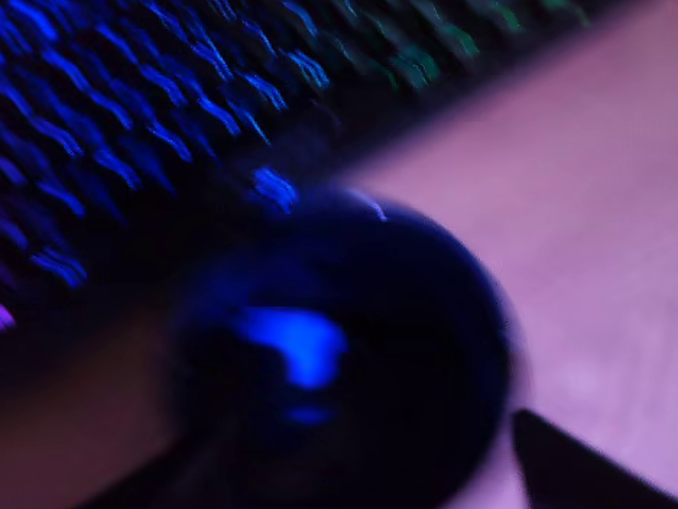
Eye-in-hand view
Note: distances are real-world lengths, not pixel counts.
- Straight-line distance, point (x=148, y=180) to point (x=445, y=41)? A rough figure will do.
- It comes to 124 millimeters.
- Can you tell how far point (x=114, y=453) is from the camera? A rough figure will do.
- It's about 216 millimeters away.
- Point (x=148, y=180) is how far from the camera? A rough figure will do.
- That's 214 millimeters.
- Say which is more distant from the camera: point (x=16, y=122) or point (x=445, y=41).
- I think point (x=445, y=41).
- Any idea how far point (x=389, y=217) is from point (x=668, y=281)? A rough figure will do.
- About 173 millimeters, straight-line.
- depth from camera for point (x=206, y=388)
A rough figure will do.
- Looks like 149 millimeters.
